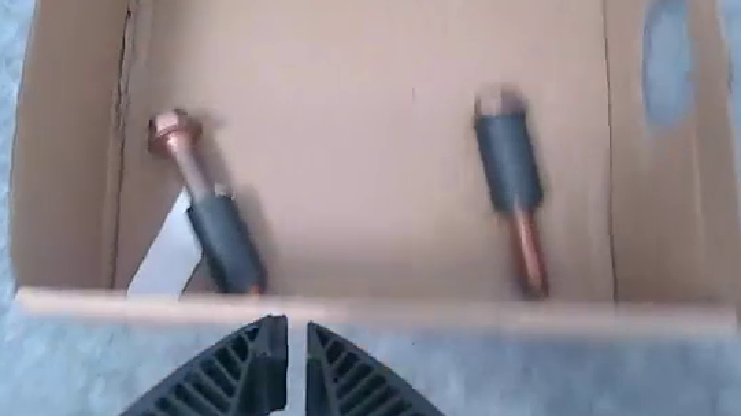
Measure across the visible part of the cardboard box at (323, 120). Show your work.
Real size ≈ 19.7 cm
Endpoints: (18, 120), (729, 120)
Size in pixels = 729 − 18 = 711 px
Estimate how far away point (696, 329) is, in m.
0.15
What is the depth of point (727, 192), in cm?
17.0
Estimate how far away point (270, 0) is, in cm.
24.2
